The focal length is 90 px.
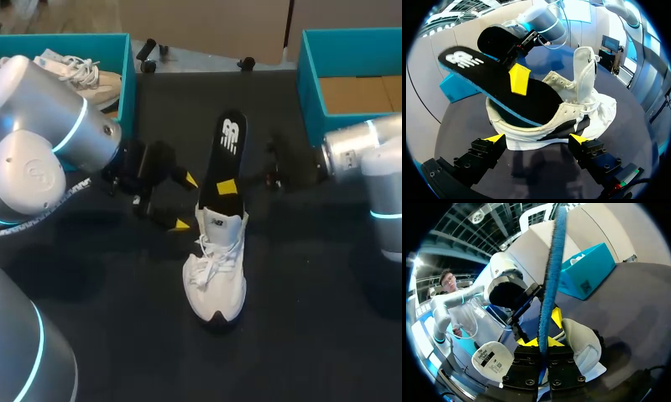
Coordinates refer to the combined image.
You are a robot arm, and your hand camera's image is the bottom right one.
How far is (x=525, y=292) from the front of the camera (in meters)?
0.20

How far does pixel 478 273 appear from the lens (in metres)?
5.06

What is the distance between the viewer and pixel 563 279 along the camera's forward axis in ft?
1.17

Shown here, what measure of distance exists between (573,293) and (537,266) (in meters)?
1.49

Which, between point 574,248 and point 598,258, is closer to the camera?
point 598,258

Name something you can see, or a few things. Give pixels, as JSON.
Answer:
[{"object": "edge-on insole", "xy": [550, 277]}]

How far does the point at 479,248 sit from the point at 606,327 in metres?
6.64

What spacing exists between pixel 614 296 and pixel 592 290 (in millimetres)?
113

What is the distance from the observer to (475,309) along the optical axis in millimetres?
671

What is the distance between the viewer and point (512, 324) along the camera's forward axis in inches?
8.74

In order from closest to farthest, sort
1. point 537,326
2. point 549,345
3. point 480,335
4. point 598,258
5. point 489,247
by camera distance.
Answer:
point 549,345
point 598,258
point 537,326
point 480,335
point 489,247

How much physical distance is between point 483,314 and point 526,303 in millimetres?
770

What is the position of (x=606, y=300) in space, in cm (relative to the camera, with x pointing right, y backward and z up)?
(20.0, -22.9, 1.5)

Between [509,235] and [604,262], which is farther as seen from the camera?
[509,235]

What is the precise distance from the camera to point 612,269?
0.31 metres

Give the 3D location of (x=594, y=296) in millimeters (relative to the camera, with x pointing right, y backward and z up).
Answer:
(188, -288, 30)

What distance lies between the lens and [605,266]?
29.8 centimetres

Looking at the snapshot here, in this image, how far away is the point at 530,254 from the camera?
1.52 m
